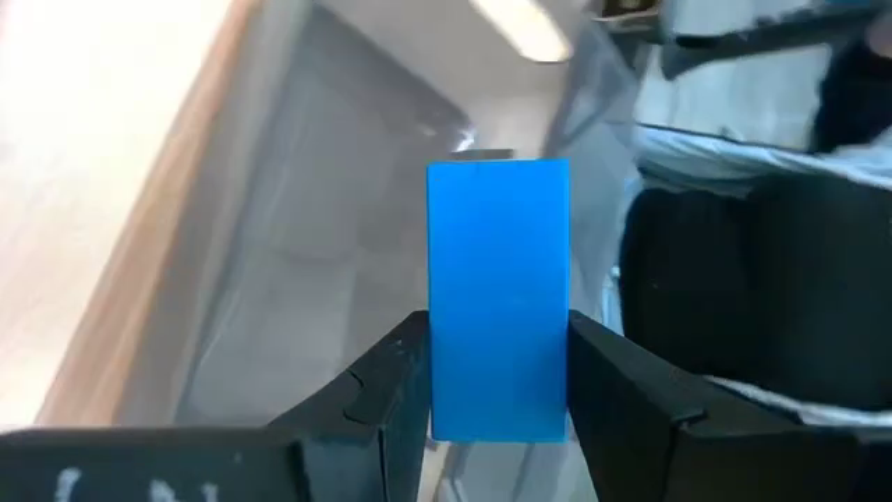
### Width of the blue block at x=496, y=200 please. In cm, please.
Edge to edge, the blue block at x=496, y=200 spans 2.8cm.

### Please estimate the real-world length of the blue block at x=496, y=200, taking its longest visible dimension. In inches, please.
In real life, the blue block at x=496, y=200 is about 2.2in long.

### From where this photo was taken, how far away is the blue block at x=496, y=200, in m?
The blue block at x=496, y=200 is at a depth of 0.090m.

